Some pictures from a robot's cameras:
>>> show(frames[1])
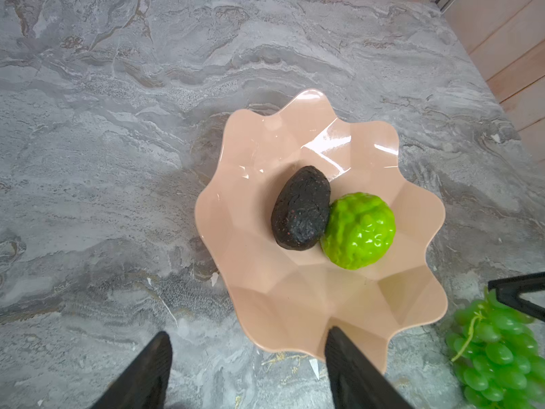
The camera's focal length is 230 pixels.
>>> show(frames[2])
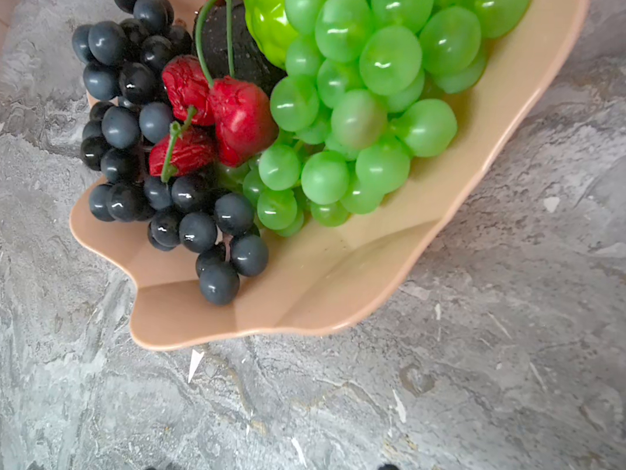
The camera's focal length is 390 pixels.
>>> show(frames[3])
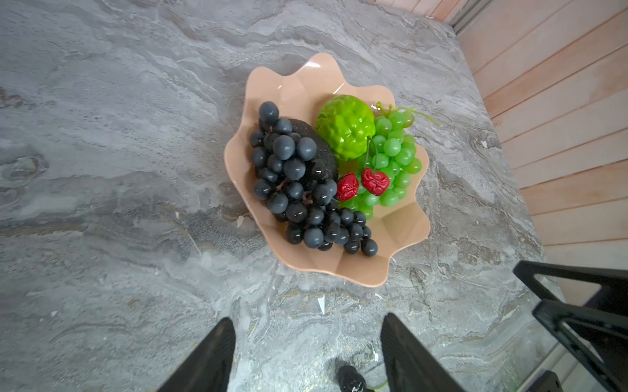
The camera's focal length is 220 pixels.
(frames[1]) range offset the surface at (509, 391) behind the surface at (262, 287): 3.5 cm
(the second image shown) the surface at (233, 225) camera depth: 17.6 cm
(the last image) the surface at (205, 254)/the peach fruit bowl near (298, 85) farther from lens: The peach fruit bowl near (298, 85)
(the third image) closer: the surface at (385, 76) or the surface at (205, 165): The surface at (205, 165)
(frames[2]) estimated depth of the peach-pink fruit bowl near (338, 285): 14.6 cm
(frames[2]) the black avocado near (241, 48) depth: 20.1 cm
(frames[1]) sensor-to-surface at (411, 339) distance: 28.2 cm
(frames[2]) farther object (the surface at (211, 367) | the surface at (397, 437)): The surface at (211, 367)
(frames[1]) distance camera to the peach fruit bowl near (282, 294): 22.2 cm
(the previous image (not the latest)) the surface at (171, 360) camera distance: 23.9 cm
